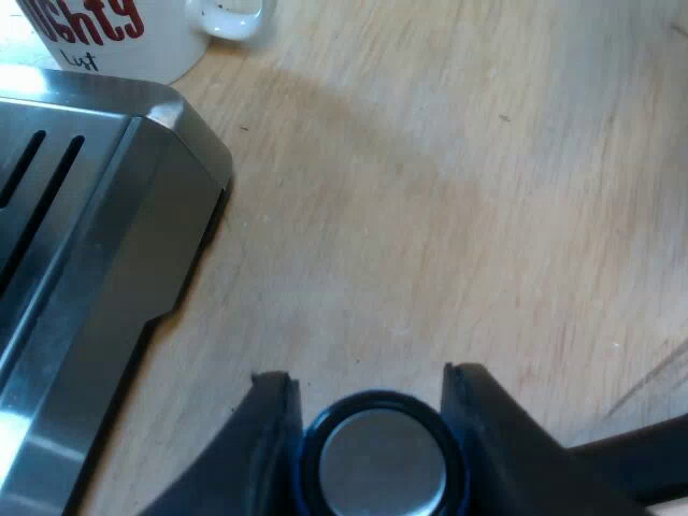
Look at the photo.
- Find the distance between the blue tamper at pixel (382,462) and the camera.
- ~9.3 centimeters
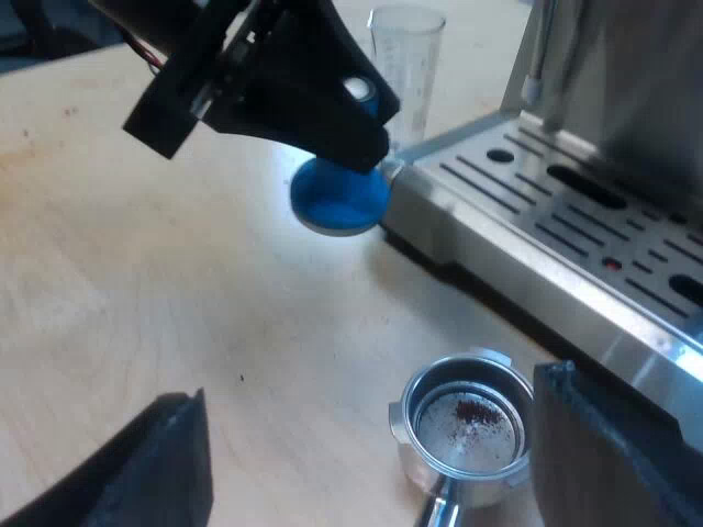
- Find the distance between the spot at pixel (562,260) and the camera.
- ~37.0 centimeters
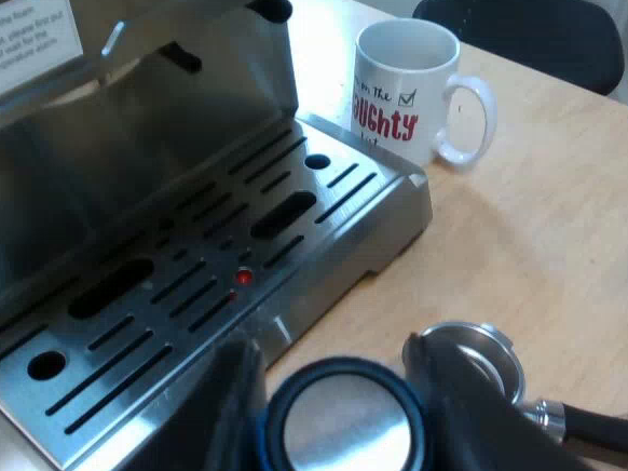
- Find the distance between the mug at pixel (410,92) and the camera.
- ~49.3 centimeters
